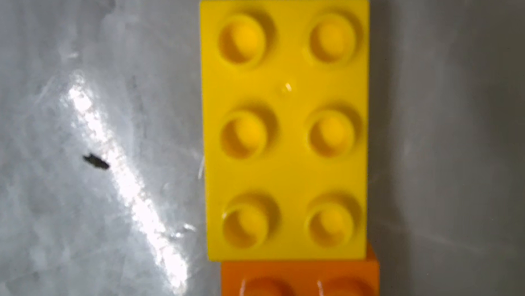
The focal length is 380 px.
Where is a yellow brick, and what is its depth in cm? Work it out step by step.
Location: (284, 50)
Edges: (203, 129), (367, 128)
Apparent span = √((367 - 203)² + (129 - 128)²) = 164 px
Real span ≈ 3.1 cm
Depth = focal length · real span / apparent span = 380 · 3.1 / 164 = 7.2 cm
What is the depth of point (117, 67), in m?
0.09
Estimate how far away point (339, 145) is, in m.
0.07
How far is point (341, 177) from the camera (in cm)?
7.3
